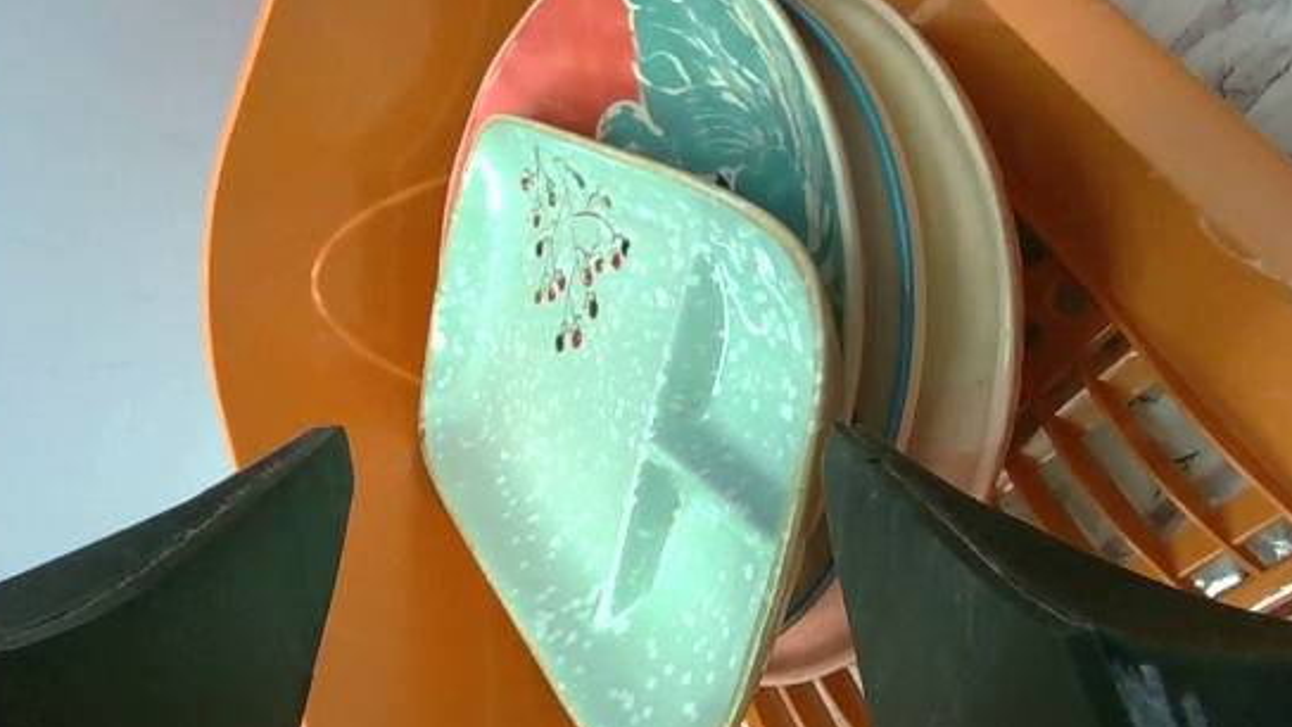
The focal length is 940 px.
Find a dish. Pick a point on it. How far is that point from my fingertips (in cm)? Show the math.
Where the fingertips would meet: pixel (583, 452), depth ~ 14.9 cm
Dish: pixel (623, 478), depth ~ 24.8 cm
Forward = object depth - fingertip depth = 24.8 - 14.9 = 9.9 cm
Right of the fingertips ~ 0.7 cm
Down from the fingertips ~ 2.0 cm
Total distance = sqrt(forward**2 + right**2 + down**2) = sqrt(9.9**2 + 0.7**2 + 2.0**2) = 10.1 cm
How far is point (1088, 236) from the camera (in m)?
0.244
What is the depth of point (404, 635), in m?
0.305
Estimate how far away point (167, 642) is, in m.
0.090
